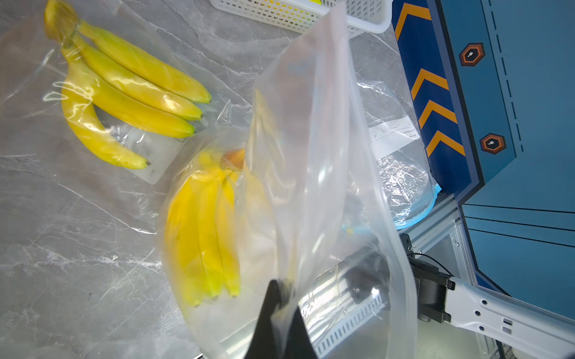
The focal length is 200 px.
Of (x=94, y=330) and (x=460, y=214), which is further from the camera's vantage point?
(x=460, y=214)

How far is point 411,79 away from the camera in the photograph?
579 mm

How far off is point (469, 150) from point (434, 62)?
231mm

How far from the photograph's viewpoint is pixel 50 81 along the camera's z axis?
28.2 cm

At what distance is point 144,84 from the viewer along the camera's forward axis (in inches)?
11.62

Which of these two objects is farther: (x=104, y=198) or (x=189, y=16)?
(x=189, y=16)

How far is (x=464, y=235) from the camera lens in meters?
0.59

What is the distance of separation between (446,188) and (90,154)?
823 millimetres

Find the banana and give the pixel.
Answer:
(202, 235)

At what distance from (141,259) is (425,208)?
0.50 m

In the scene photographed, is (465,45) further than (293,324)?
Yes

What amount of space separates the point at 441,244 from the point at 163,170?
696 mm

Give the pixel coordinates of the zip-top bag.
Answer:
(311, 155)

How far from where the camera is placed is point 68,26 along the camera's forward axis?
21.7 cm

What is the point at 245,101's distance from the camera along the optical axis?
0.37 m

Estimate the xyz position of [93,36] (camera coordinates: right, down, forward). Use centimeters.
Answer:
(-23.4, -16.4, 25.1)

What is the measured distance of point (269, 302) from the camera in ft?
0.26

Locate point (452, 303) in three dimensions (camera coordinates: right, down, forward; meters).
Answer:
(0.270, 0.189, 0.318)

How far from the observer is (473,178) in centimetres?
52.5
